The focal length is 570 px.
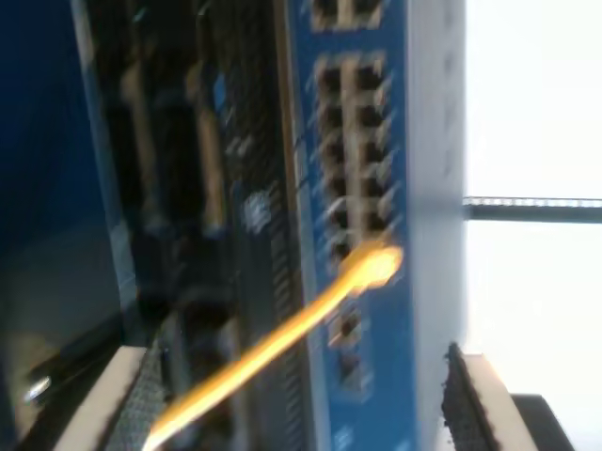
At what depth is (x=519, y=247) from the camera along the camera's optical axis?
970 mm

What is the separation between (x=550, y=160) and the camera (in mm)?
906

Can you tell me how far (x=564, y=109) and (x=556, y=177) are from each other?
10.6 cm

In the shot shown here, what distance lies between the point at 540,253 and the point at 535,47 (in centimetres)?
33.3

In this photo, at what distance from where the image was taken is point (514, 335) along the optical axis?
3.351 feet

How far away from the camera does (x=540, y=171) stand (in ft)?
3.00

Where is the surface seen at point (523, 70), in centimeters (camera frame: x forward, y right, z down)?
(87.6, 32.7, -23.2)

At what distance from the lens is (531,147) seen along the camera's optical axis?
0.91 m

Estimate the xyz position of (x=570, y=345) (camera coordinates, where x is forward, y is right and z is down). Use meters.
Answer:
(0.999, 0.454, 0.211)

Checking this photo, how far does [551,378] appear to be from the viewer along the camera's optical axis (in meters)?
1.02

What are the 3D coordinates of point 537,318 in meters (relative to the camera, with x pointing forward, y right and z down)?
(1.001, 0.398, 0.164)

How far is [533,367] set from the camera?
1029 mm

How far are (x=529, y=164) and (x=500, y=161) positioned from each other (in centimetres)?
4.3

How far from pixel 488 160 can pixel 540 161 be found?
7.7cm

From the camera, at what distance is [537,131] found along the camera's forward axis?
35.33 inches

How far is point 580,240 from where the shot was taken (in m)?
0.94
